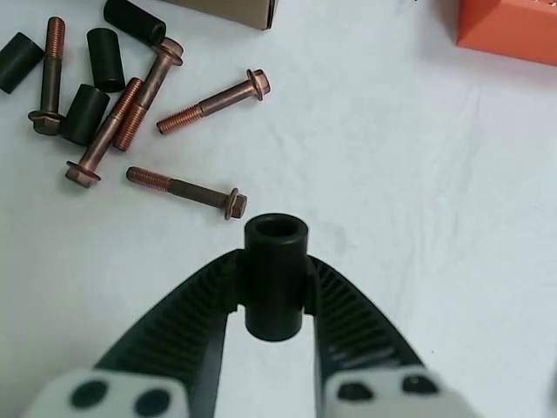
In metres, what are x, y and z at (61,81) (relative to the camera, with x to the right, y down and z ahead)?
(-0.141, -0.080, 0.246)

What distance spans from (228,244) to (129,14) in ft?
0.502

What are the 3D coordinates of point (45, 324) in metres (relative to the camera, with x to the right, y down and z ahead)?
(-0.141, 0.068, 0.231)

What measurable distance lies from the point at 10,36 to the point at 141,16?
87 mm

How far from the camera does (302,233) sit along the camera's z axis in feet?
0.427

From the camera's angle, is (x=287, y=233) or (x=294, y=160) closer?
(x=287, y=233)

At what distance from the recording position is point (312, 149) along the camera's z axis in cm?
25.6

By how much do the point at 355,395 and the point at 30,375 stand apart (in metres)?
0.230

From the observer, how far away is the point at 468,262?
25.8 cm

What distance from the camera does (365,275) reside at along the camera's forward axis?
251 millimetres

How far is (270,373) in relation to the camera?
23.9 centimetres

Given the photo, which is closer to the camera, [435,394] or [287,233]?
[435,394]

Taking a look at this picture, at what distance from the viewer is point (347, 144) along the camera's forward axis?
0.849 ft

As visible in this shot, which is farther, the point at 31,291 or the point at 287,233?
the point at 31,291

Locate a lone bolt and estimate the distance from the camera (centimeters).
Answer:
(184,192), 23.7 centimeters

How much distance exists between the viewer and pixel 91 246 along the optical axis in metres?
0.238

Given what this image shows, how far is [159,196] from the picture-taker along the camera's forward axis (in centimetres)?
24.5
